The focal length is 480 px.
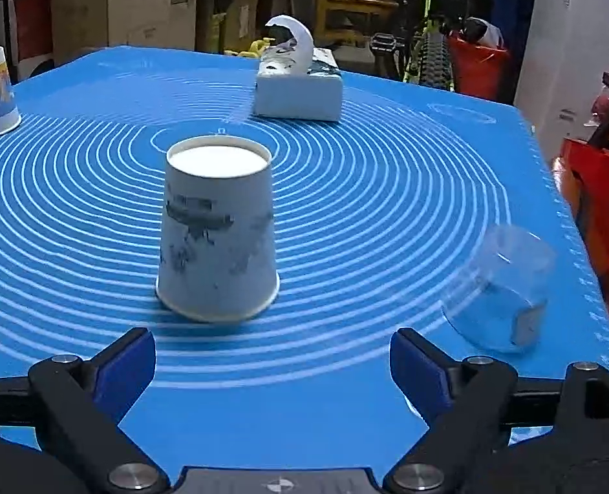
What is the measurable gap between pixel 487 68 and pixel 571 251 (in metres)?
2.016

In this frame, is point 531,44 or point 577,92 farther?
point 531,44

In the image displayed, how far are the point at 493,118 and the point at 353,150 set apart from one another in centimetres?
26.7

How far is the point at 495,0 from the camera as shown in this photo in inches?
83.11

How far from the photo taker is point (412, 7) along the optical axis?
1.563m

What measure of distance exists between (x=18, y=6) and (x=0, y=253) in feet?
3.931

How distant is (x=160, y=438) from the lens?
189mm

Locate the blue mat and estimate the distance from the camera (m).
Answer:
[346,173], 0.411 m

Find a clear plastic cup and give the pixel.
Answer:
[502,292]

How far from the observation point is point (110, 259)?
28.5 cm

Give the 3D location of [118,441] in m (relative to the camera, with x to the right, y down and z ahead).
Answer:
(-0.028, 0.030, 0.066)

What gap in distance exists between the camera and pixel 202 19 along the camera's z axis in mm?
1462

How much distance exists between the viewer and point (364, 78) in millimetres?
690

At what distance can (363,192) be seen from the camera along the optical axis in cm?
38.6

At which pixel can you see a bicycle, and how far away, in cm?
(434,59), 88.0 cm

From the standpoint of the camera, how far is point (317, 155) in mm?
436

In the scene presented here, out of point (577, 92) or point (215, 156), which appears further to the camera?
point (577, 92)

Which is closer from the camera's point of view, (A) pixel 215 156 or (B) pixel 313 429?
(B) pixel 313 429

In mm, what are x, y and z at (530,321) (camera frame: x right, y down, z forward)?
(124, 42, 244)

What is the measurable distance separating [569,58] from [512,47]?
869mm
